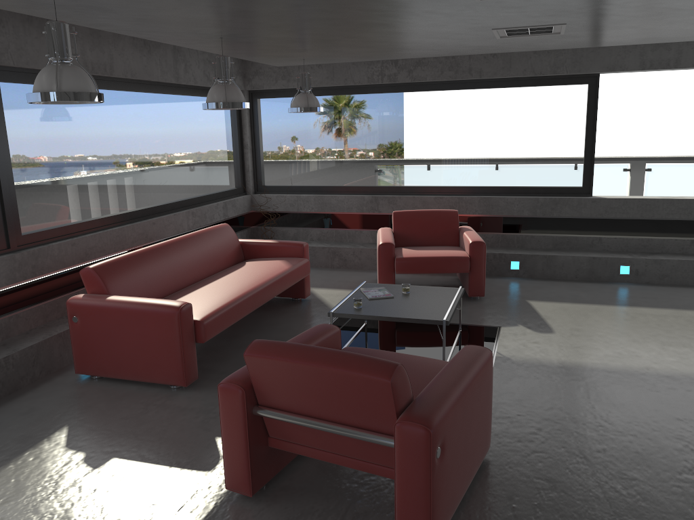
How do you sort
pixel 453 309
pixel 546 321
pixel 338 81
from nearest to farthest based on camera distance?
pixel 453 309
pixel 546 321
pixel 338 81

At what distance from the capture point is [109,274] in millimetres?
4841

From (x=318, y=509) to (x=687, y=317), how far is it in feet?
14.8

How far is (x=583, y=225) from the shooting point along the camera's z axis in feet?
24.8

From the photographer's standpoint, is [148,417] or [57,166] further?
[57,166]

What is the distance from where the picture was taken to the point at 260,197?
8853 mm

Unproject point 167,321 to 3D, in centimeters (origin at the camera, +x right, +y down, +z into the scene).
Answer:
(-131, 45, 439)

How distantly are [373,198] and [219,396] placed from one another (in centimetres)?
558

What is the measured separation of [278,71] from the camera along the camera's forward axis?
8.35 m

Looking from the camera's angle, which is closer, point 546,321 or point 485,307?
point 546,321

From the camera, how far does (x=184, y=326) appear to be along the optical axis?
4409 mm

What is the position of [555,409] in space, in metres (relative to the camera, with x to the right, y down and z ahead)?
(1.41, 1.02, 4.07)

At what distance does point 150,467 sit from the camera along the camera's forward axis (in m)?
3.50

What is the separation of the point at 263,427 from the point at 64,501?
114 centimetres

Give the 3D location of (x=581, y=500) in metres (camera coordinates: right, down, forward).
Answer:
(1.21, 1.24, 3.09)

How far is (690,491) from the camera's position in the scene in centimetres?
314

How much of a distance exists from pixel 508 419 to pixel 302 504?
1554mm

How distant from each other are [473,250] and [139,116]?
12.9ft

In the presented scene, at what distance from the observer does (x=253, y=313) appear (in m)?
6.39

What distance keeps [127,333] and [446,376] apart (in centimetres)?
264

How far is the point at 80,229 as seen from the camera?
5.74 metres

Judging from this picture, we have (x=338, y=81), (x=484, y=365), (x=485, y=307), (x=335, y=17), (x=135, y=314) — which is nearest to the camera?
(x=484, y=365)

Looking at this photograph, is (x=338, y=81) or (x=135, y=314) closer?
(x=135, y=314)
